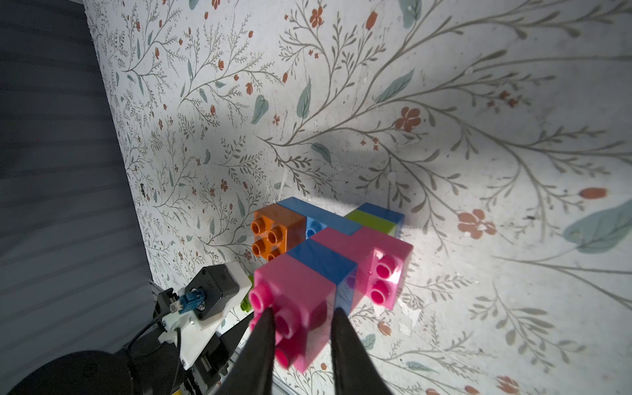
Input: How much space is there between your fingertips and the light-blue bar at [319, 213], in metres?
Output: About 0.070 m straight-line.
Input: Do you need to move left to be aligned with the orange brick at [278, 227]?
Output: yes
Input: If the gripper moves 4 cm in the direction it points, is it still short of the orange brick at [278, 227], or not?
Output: yes
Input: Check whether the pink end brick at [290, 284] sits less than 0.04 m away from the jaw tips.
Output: yes
